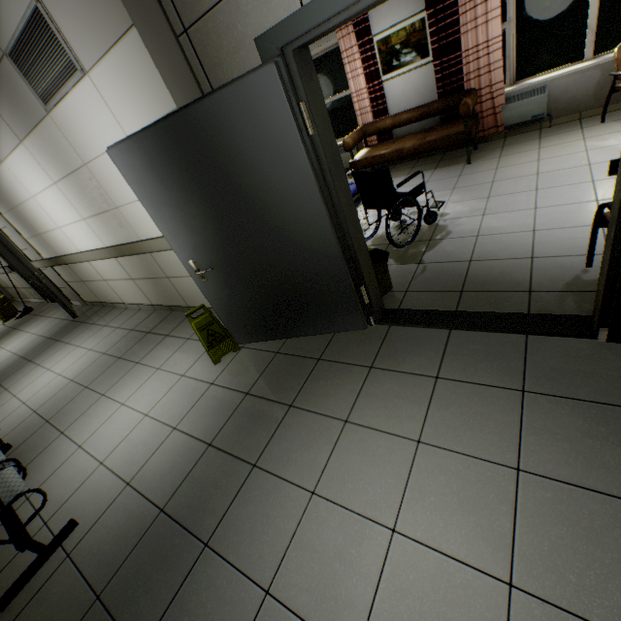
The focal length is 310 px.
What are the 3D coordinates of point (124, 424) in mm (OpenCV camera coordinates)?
(-1822, 1118, 3045)

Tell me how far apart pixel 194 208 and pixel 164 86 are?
0.87 m

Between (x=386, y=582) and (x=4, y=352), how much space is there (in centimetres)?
816

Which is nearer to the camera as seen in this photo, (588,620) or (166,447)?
(588,620)

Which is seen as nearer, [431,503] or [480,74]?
[431,503]

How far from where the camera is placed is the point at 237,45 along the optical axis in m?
1.85

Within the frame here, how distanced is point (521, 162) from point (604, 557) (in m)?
4.84

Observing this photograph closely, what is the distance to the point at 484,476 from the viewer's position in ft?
5.30

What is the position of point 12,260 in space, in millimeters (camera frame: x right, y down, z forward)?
(-7301, -1223, 7598)

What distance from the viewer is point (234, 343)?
3299 mm

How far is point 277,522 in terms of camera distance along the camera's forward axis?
1810 millimetres

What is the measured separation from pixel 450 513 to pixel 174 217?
2703 mm

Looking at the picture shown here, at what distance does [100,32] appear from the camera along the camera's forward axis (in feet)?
7.33

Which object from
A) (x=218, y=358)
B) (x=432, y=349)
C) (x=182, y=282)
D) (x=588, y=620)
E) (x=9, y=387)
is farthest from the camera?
(x=9, y=387)

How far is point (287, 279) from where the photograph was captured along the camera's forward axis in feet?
8.71

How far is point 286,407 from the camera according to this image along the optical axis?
2.47m

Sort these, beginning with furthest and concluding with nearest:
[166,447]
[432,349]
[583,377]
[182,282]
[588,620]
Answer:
[182,282] → [166,447] → [432,349] → [583,377] → [588,620]

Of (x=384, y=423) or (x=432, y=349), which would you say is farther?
(x=432, y=349)

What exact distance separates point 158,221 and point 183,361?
1657 millimetres

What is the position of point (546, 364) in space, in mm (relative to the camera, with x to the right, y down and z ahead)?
(1499, 342, 1970)

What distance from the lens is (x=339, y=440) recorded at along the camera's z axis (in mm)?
2080

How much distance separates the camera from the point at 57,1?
7.33 ft

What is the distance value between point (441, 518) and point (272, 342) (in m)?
2.11
